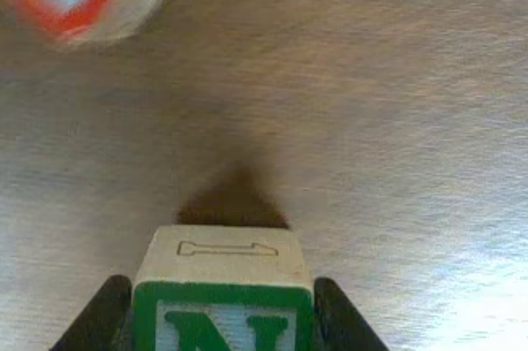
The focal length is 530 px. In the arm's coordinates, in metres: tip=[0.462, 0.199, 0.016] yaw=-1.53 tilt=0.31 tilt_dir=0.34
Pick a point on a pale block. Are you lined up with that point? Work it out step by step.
Pale block: pixel (225, 287)
Going straight down, the gripper lands at: (217, 305)
Gap right in the picture ≈ 0.002 m
Gap up in the picture ≈ 0.012 m
Picture right, in the arm's axes = (cos(yaw), sin(yaw)) = (cos(-1.53), sin(-1.53)) = (0.041, -0.999)
Picture up, in the arm's axes = (-sin(yaw), cos(yaw)) = (0.999, 0.041)
Move = gap right · picture right + gap up · picture up = 0.002 · (0.041, -0.999) + 0.012 · (0.999, 0.041) = (0.012, -0.002) m
Target = tip + move = (0.462, 0.199) + (0.012, -0.002) = (0.474, 0.197) m
Length of the move = √(0.012² + (-0.002)²) = 0.012 m
Lined up (within 0.02 m)? 0.012 < 0.02, so yes
